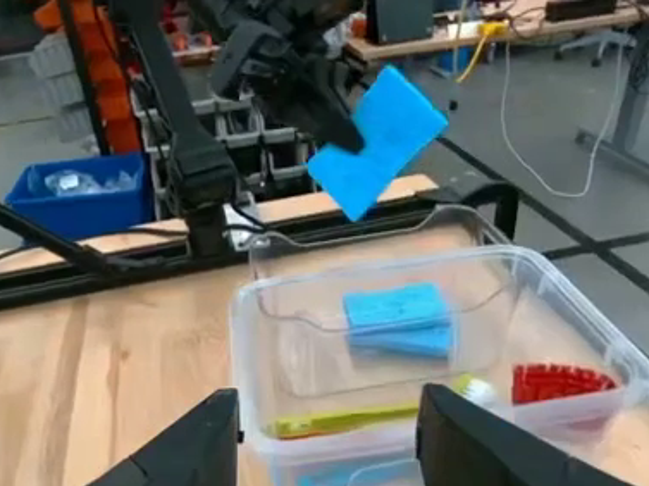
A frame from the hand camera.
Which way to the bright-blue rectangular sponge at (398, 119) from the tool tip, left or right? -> Right.
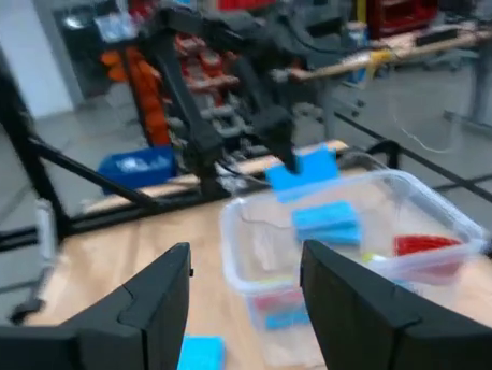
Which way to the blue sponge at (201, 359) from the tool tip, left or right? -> Left.
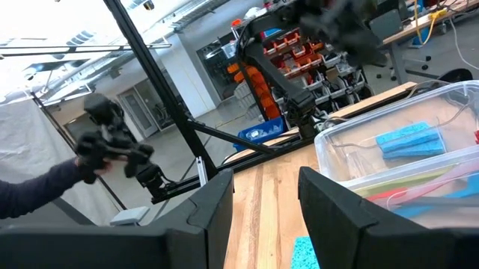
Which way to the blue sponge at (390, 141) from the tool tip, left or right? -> Right.
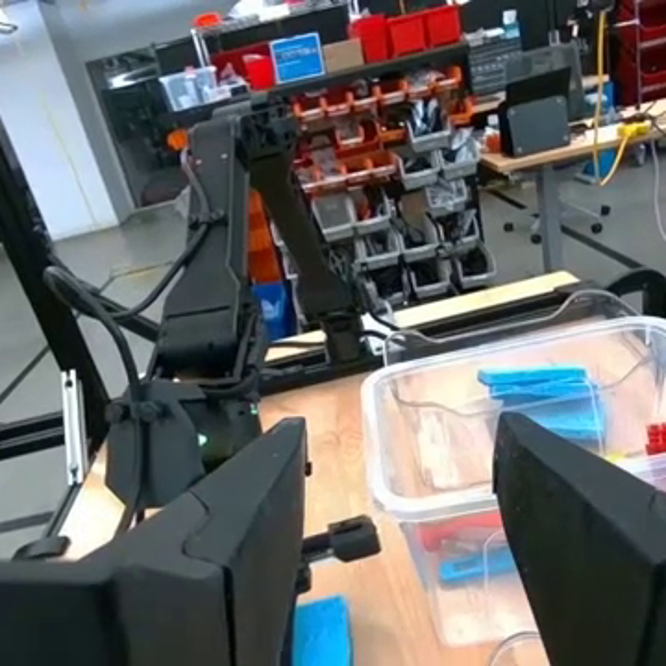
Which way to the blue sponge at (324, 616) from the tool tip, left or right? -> Left.
